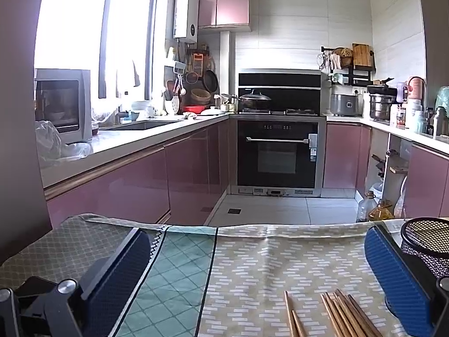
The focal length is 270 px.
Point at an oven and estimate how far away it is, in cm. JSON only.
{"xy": [278, 151], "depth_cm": 251.0}
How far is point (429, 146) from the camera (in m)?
1.120
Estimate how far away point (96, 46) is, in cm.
144.2
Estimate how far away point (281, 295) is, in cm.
28.6
